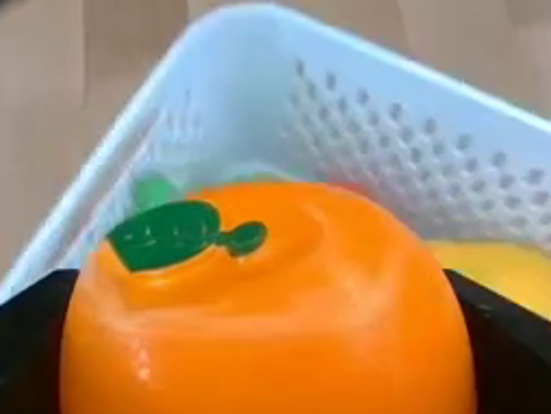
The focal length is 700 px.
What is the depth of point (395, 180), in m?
0.236
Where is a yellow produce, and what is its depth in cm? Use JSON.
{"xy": [519, 272], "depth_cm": 21.2}
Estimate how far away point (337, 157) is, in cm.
24.6
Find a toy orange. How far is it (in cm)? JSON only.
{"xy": [267, 371], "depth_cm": 6.9}
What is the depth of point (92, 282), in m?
0.079
